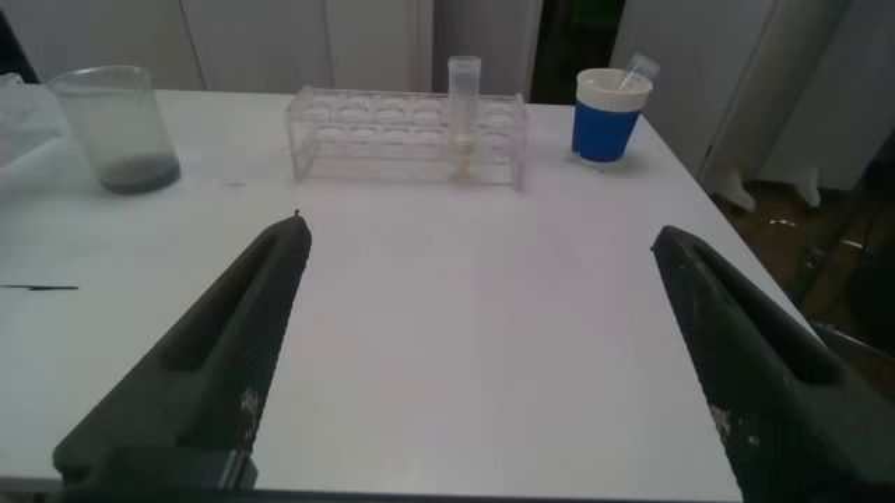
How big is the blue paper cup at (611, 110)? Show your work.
True size ≈ 10.2 cm
Edge pixels: (607, 161), (615, 69)
Apparent size = √((615 - 607)² + (161 - 69)²) = 92 px
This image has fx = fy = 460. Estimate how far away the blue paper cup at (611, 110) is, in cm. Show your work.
Depth = focal length × true size / apparent size = 460 × 10.2 / 92 = 51.0 cm
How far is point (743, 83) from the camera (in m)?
1.399
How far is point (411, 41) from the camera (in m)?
1.039
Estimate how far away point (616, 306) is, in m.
0.348
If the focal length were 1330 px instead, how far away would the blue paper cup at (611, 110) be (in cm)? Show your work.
Depth = focal length × true size / apparent size = 1330 × 10.2 / 92 = 147.5 cm
